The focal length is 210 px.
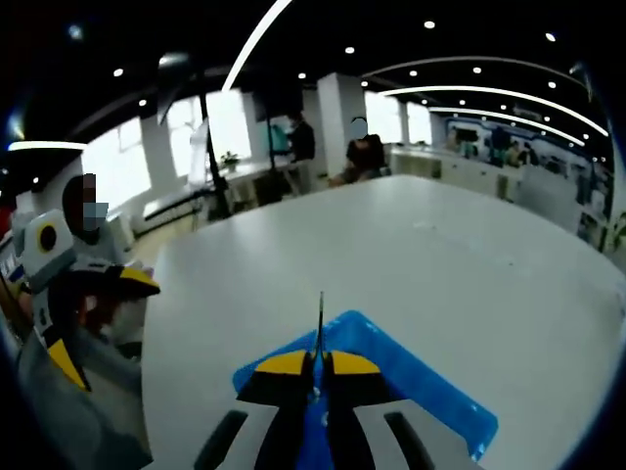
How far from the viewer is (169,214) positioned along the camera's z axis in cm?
328.5

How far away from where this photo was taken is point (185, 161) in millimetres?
3069

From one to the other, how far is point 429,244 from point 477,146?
4.899 metres

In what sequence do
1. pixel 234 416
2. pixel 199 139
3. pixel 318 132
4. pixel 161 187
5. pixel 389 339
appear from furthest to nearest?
pixel 318 132 → pixel 161 187 → pixel 199 139 → pixel 389 339 → pixel 234 416

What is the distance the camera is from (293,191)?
2.218 metres

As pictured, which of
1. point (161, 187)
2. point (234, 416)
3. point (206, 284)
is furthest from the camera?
point (161, 187)

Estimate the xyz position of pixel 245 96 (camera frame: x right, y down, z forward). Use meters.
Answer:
(-1.367, -2.957, 3.045)

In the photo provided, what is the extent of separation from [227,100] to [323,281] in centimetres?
424.1

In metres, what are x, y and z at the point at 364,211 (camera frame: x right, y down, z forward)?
(0.133, -0.103, 0.554)

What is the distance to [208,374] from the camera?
0.588 ft

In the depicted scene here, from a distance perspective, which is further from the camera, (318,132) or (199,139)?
(318,132)

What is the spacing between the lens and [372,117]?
4.008m

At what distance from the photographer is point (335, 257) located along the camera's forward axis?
37.0 cm

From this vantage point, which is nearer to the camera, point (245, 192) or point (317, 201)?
point (317, 201)

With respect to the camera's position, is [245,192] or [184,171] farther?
[184,171]

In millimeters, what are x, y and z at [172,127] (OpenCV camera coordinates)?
(-2653, -2258, 2675)

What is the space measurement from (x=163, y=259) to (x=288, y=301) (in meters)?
0.391

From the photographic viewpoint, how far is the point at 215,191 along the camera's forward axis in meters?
0.743

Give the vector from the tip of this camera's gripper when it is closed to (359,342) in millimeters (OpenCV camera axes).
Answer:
(38, 27, 57)

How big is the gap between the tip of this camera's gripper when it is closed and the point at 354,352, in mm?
87

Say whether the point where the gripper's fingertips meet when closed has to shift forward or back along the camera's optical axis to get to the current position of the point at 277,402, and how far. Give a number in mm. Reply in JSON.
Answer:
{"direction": "back", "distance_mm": 71}

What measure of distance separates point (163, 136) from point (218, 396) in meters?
4.325

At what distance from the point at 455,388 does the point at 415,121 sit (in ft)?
20.905

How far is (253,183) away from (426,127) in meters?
5.457

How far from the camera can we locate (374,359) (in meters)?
0.168

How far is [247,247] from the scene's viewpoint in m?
0.440

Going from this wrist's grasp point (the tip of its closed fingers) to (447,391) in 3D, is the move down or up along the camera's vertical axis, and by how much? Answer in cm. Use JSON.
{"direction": "down", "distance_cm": 3.9}
